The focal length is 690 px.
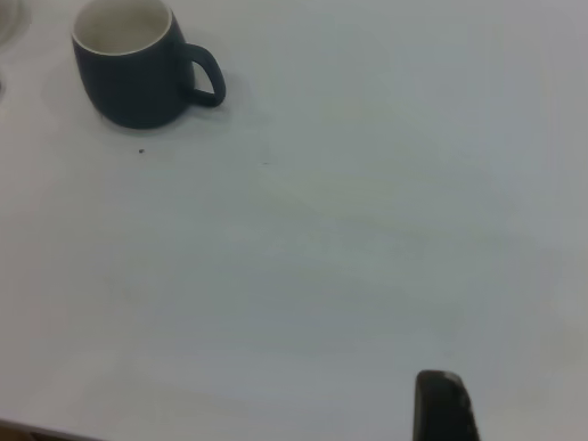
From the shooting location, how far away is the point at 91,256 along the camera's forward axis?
1.796 feet

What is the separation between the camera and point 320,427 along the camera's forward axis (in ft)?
1.529

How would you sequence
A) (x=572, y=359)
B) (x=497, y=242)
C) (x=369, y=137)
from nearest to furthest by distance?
1. (x=572, y=359)
2. (x=497, y=242)
3. (x=369, y=137)

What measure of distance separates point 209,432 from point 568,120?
399 millimetres

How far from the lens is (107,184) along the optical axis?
58.6cm

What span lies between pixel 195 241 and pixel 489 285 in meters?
0.230

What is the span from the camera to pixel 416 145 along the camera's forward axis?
59.6cm

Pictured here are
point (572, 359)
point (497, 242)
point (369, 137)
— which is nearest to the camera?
point (572, 359)

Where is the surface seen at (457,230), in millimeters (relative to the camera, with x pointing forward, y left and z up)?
(546, -130, -8)

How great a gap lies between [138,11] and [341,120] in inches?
7.53

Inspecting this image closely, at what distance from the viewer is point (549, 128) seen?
0.599 meters

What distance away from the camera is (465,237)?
543 millimetres

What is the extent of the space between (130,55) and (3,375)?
25.2 cm

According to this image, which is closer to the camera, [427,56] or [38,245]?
[38,245]

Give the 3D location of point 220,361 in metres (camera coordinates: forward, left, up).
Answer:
(0.495, 0.052, -0.101)

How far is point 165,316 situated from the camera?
51.7cm

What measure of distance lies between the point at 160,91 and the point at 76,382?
241mm

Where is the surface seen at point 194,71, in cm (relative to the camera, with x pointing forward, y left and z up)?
(64.1, 9.1, 13.7)

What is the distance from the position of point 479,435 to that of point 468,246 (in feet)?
0.484

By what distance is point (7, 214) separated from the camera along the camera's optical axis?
572 millimetres

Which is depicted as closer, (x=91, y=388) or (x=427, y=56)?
(x=91, y=388)

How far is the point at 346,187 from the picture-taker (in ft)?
1.882

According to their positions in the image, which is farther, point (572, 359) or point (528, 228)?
point (528, 228)
